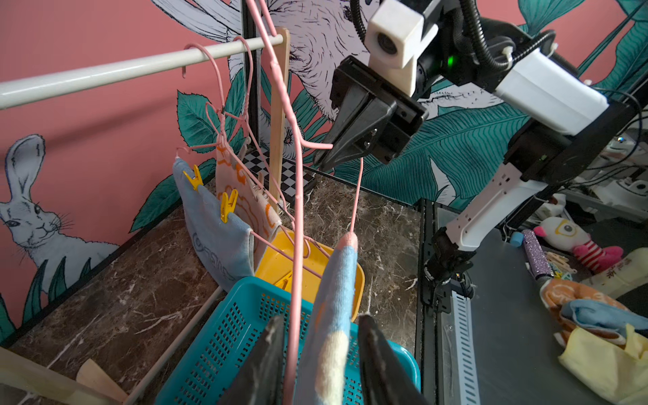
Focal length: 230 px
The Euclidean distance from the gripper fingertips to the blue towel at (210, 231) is 15.7 inches.
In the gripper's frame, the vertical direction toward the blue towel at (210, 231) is down.
